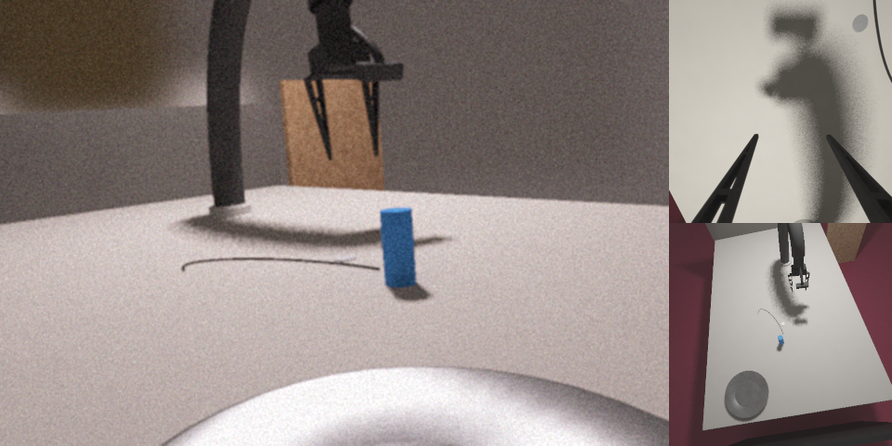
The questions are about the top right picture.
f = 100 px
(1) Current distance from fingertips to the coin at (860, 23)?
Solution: The fingertips are 22.5 centimeters from the coin at (860, 23).
